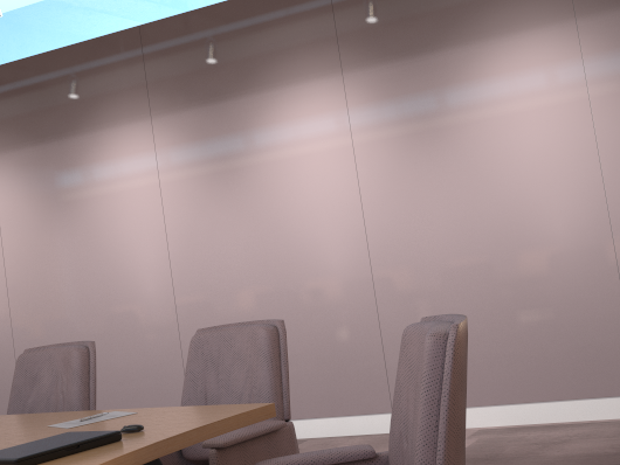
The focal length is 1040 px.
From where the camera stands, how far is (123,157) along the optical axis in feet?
25.0

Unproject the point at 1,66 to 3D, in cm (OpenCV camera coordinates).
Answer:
(-242, -131, 813)

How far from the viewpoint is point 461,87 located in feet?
21.0

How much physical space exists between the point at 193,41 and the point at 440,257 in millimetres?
2368

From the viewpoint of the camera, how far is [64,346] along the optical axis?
175 inches

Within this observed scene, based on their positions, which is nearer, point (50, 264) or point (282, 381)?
point (282, 381)

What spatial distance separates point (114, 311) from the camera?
7701 millimetres

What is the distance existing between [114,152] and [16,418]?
4195mm

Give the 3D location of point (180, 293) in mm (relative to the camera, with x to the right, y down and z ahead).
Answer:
(-917, 432, 7423)

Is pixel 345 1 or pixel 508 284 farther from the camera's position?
pixel 345 1

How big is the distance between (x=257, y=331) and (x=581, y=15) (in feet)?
10.7

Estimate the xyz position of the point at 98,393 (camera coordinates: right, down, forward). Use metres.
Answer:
(-1.56, 1.18, 7.79)

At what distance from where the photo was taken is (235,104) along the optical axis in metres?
7.16

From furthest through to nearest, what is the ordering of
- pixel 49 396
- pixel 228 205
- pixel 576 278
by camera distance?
pixel 228 205 > pixel 576 278 > pixel 49 396

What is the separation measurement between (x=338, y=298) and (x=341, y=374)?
496mm

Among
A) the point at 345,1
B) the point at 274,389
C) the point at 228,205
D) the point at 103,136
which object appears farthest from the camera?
the point at 103,136

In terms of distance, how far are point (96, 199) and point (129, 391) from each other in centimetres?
144

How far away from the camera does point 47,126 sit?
26.0 feet

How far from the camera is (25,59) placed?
8023 mm

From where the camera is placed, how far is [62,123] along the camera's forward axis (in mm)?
7870

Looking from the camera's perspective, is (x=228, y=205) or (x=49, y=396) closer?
(x=49, y=396)

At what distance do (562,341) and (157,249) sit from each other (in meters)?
2.96

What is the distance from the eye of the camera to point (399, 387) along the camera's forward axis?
277cm
